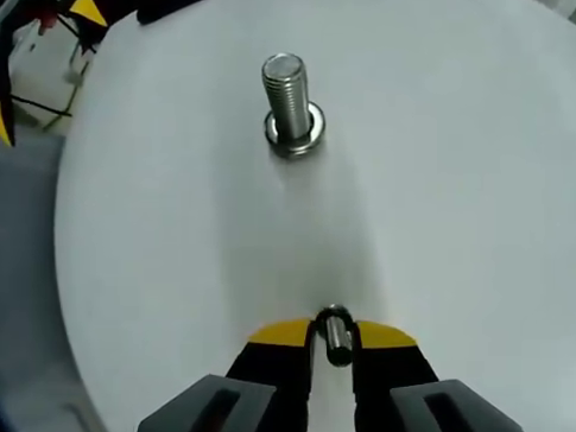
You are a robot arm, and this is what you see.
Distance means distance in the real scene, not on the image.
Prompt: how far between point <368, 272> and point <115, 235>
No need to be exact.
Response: Close to 18 cm.

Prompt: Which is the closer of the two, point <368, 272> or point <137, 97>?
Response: Should be point <368, 272>.

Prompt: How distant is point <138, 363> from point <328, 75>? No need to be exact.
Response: My estimate is 26 cm.

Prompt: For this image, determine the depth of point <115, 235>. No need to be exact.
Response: I'd say 16 cm.

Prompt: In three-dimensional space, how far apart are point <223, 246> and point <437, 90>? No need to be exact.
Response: They're about 19 cm apart.

